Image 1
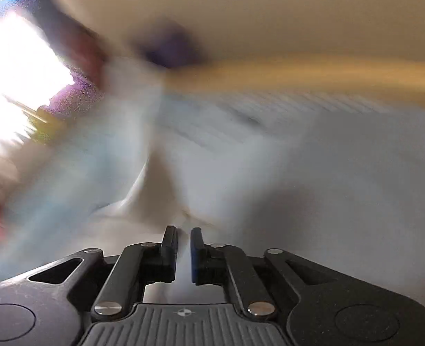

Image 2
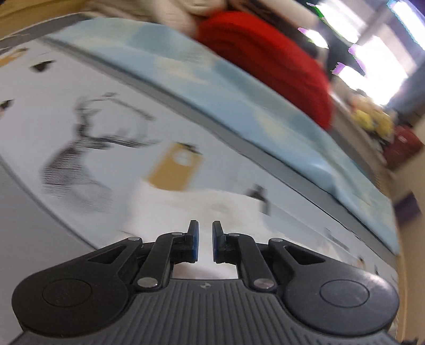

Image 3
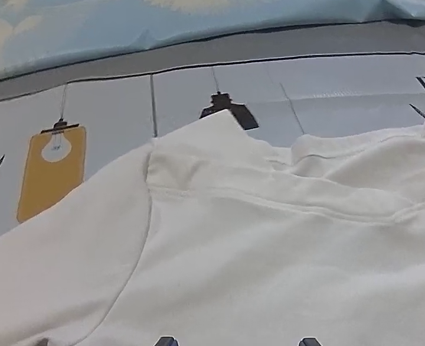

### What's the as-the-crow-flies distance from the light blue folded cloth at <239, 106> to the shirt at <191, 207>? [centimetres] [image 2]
About 32.4cm.

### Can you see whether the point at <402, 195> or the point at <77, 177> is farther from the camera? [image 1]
the point at <77, 177>

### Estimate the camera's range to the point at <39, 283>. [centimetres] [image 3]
Approximately 30.3cm.

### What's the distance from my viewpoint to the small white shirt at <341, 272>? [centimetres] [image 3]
It's about 29.6cm away.

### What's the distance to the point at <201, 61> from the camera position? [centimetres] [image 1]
Estimated at 115.0cm.

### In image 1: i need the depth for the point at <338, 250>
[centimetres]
Approximately 22.6cm.

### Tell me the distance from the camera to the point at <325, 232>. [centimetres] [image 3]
Its depth is about 32.3cm.

